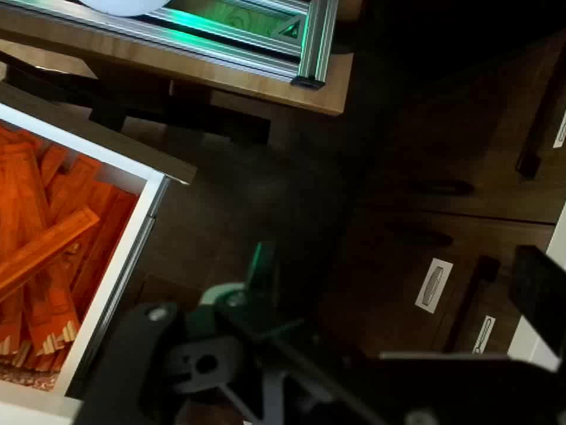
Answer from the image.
Input: At what distance from the camera does the surface at (99, 154) appear? Answer in centimeters. Round it.
Output: 48 cm.
Input: Can you tell how far the surface at (384, 98) is from the camera? Answer in centimeters. Round it.
Output: 138 cm.
Input: How far is the surface at (160, 238) from where the picture was taken? Answer in centimeters. Round it.
Output: 126 cm.
Input: If I'm looking through this camera, how far away is the surface at (562, 195)? Answer in centimeters. Round it.
Output: 62 cm.
Input: Let me know the depth of the surface at (49, 311). Answer in centimeters. Round it.
Output: 50 cm.
Input: Which one is more distant from the lens: the surface at (103, 373) or the surface at (545, 59)?
Output: The surface at (545, 59).
Input: distance from the surface at (49, 311) to the surface at (160, 238)? Answer in centimeters. Round it.
Output: 76 cm.
Input: How far is the surface at (384, 98) located from the surface at (545, 59)? Answer in centimeters. Round it.
Output: 61 cm.
